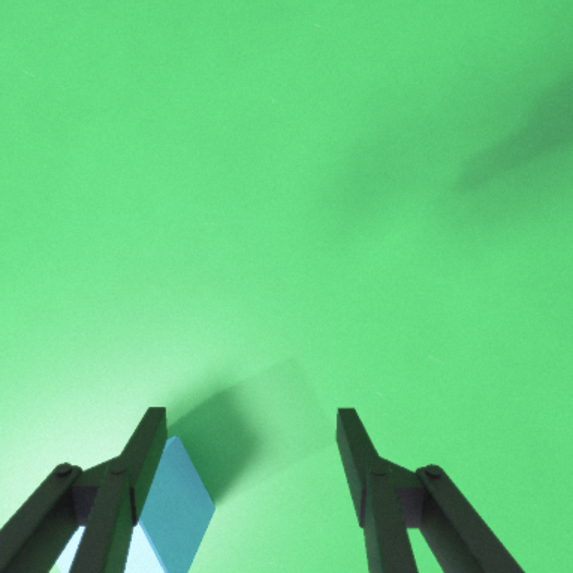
Operator: What's the along-axis gap between the gripper tips and the block at pixel (160,533)? Answer in a sentence.
Robot: Looking down the gripper's axis, the fingertips are behind the block at pixel (160,533) by 0.043 m.
Operator: How much more must the gripper move forward for its fingers to be level with the spot at (130,141)? Answer in a sentence.
Robot: Projected onto the approach axis, the distance from the fingertips to the spot at (130,141) comes to 0.157 m.
Operator: For the next grasp on the block at pixel (160,533), shift left or shift right? Answer in a sentence.
Robot: Relative to my fingers, the block at pixel (160,533) is on my left.
Operator: How far does the spot at (308,495) sit to either side of the jaws? Answer in a sentence.
Robot: For the fingers to line up with the spot at (308,495), the hand should shift 0.033 m right.
Operator: As the gripper's camera sees it, which way, up or down, to aim at the block at pixel (160,533)? Answer in a sentence.
Robot: In image space, the end effector points at the block at pixel (160,533) after moving down.
